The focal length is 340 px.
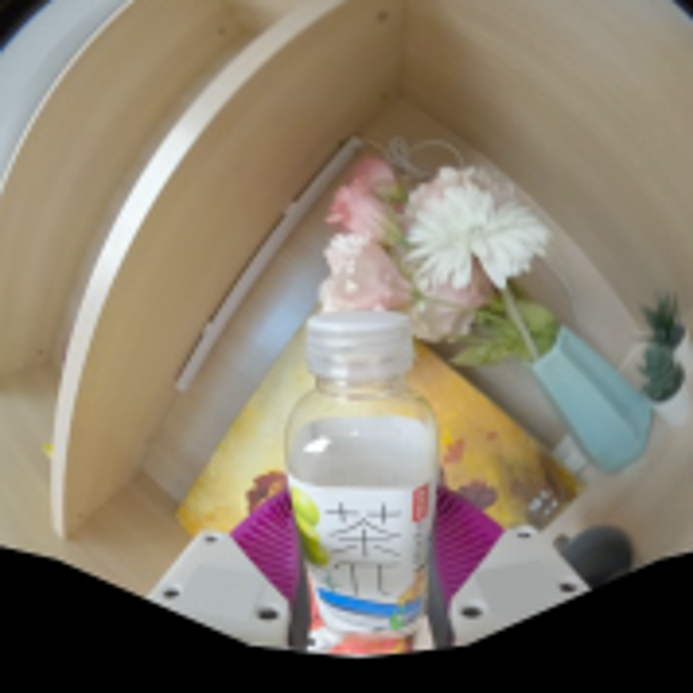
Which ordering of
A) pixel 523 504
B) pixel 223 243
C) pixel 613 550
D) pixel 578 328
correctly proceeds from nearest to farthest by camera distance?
pixel 613 550 → pixel 223 243 → pixel 523 504 → pixel 578 328

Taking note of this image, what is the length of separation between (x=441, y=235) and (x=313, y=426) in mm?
188

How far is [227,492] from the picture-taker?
1.465ft

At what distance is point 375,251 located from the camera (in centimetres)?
22.6

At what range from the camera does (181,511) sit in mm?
485

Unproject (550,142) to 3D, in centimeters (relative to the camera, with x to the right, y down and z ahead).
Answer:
(19.5, -19.9, 23.8)

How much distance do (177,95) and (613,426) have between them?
2.397ft

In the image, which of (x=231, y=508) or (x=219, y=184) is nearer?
(x=219, y=184)

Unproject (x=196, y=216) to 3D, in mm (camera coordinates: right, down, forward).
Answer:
(-117, -101, 232)

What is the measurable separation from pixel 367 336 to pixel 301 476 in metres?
0.049

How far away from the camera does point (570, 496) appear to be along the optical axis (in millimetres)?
317

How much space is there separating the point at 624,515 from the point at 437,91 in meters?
0.517

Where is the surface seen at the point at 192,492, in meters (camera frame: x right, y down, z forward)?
(-0.249, 0.233, 0.470)

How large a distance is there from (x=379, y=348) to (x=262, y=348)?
14.36 inches

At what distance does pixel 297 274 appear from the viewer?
42.3 cm

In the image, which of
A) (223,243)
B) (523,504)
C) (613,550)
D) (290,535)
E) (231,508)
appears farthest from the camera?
(231,508)

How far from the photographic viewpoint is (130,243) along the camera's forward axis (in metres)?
0.183

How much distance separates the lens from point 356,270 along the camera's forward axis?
8.56 inches

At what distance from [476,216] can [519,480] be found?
0.952ft

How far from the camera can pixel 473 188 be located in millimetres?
239

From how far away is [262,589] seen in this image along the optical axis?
0.237ft

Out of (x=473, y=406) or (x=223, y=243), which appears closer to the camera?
(x=223, y=243)

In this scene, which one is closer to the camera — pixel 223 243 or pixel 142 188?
pixel 142 188
